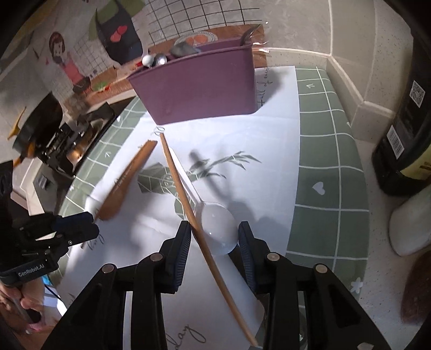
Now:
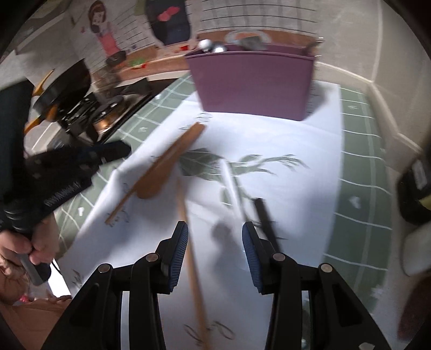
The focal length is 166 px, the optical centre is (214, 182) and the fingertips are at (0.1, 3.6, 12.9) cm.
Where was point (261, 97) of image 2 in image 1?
[205, 100]
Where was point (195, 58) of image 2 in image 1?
[136, 77]
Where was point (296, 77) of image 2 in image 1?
[235, 70]
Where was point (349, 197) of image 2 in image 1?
[312, 184]
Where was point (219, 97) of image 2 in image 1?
[168, 108]
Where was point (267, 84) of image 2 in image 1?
[207, 86]
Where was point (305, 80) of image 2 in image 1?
[246, 71]
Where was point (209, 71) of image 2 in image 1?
[150, 87]
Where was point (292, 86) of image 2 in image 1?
[233, 80]
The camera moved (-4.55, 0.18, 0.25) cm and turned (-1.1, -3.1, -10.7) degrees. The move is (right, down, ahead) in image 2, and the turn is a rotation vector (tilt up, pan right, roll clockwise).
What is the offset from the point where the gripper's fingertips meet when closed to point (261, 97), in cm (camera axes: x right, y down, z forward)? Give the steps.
Match in image 1: (205, 100)
Lens distortion: too large to triangulate
Depth: about 21.0 cm
Right of the camera: about 6.6 cm
Down from the camera: about -12.3 cm
From the fingertips = (right, down, depth) - fingertips = (6.6, -12.3, 21.0) - (0.1, 3.6, 12.9) = (6.5, -15.9, 8.1) cm
Between the fingers? no
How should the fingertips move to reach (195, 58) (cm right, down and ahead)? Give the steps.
Match in image 1: (136, 77)
Lens distortion: too large to triangulate
Depth: about 18.4 cm
Right of the camera: about -2.7 cm
Down from the camera: about -17.5 cm
From the fingertips = (right, down, depth) - fingertips = (-2.7, -17.5, 18.4) - (0.1, 3.6, 12.9) = (-2.8, -21.1, 5.5) cm
Between the fingers? no
